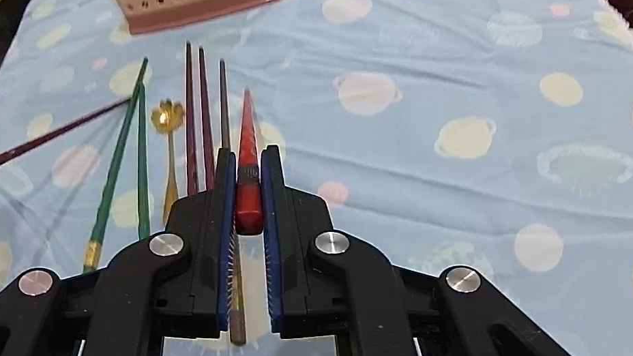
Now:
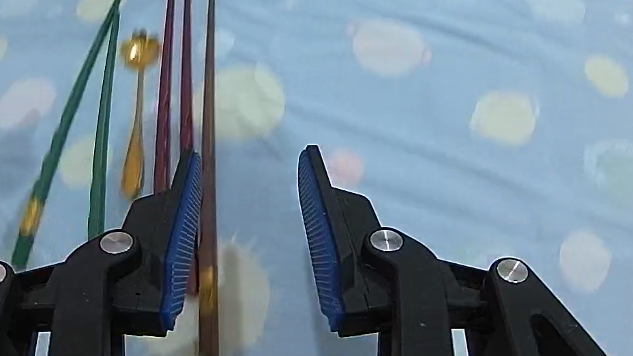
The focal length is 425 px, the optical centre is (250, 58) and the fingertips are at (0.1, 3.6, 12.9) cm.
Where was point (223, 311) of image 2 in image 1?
[247, 305]
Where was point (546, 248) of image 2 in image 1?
[502, 241]
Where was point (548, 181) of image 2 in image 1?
[505, 185]
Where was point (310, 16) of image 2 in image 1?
[303, 74]
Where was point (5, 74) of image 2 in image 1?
[54, 143]
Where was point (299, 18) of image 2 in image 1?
[294, 76]
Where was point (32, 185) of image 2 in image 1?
[90, 230]
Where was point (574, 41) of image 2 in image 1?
[532, 63]
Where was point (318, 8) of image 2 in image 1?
[310, 66]
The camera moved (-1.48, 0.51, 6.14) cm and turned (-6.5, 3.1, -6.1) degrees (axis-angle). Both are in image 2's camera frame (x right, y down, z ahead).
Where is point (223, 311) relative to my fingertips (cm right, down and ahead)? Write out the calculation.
Same point in image 1: (247, 305)
Lens distortion: too large to triangulate
Depth ≈ 15.4 cm
Right of the camera ≈ -1.1 cm
Down from the camera ≈ 10.5 cm
From the fingertips = (right, down, depth) - fingertips = (-1.1, 10.5, 15.4) - (0.1, 3.6, 12.9) = (-1.2, 6.9, 2.5) cm
Is that point where the fingertips would close? no
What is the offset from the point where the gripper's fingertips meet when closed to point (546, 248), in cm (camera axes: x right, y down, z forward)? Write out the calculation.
Same point in image 1: (502, 241)
Lens distortion: too large to triangulate
Depth ≈ 14.0 cm
Right of the camera ≈ 13.2 cm
Down from the camera ≈ 8.5 cm
From the fingertips = (right, down, depth) - fingertips = (13.2, 8.5, 14.0) - (0.1, 3.6, 12.9) = (13.1, 4.9, 1.1) cm
Is that point where the fingertips would close? no
